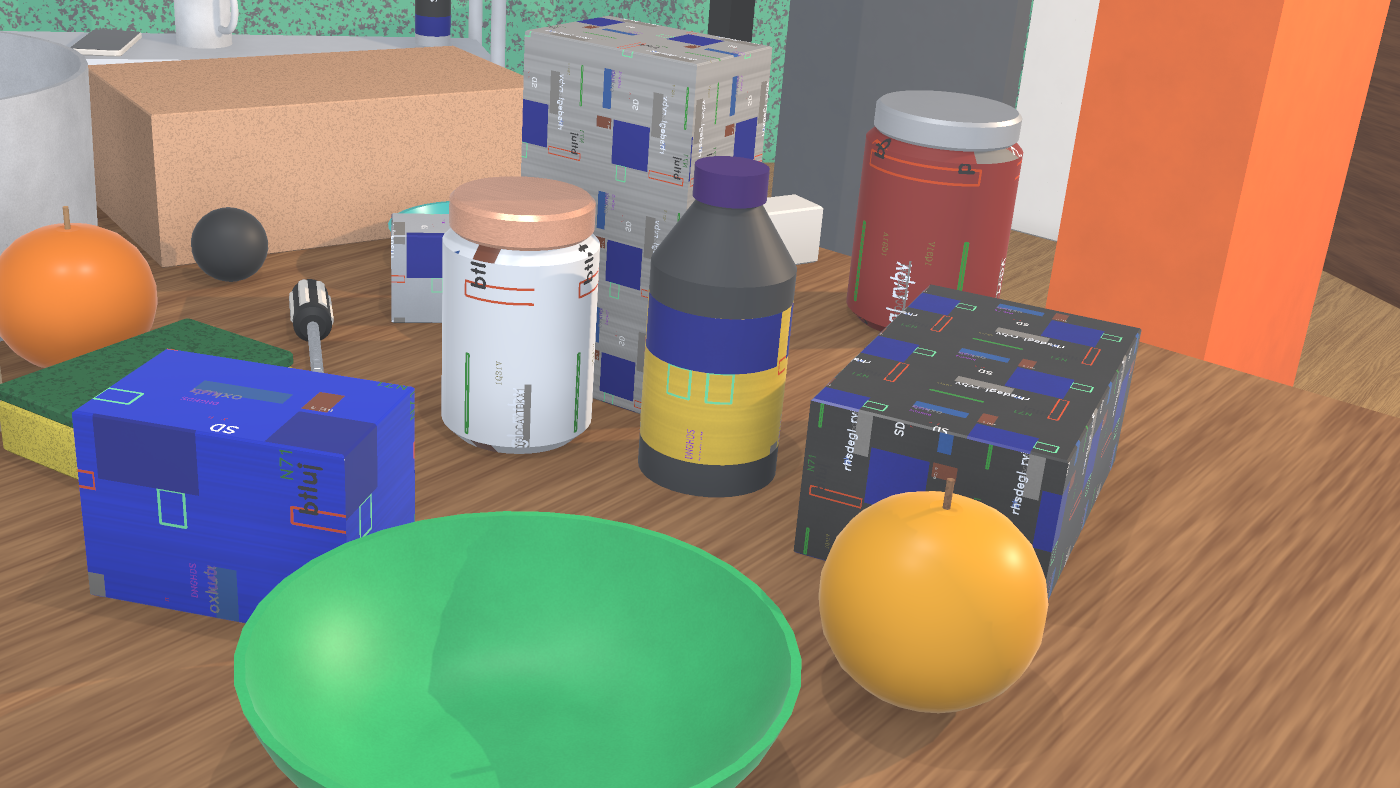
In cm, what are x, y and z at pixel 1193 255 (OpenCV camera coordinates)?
(56.2, -15.8, 171.3)

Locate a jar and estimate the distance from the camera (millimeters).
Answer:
(933, 200), 773 millimeters

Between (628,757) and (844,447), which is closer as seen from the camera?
(628,757)

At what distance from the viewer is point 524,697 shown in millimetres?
480

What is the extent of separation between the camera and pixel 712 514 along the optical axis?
61.1 cm

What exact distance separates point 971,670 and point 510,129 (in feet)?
1.827

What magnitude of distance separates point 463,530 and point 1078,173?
1407 millimetres

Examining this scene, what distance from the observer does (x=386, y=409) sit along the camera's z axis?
51.3 cm

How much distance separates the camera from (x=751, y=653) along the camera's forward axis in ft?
1.522

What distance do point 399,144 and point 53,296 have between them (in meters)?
0.272

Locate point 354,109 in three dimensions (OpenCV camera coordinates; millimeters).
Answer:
(-197, -162, 857)

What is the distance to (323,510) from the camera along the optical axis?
489mm

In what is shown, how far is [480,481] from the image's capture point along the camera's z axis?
0.623 meters

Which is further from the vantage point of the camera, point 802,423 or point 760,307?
point 802,423

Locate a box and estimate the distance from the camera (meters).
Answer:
[296, 141], 0.843 meters

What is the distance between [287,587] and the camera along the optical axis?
0.454m

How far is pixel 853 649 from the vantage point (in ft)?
1.557

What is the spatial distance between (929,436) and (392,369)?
292mm

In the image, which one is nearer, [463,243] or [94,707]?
[94,707]
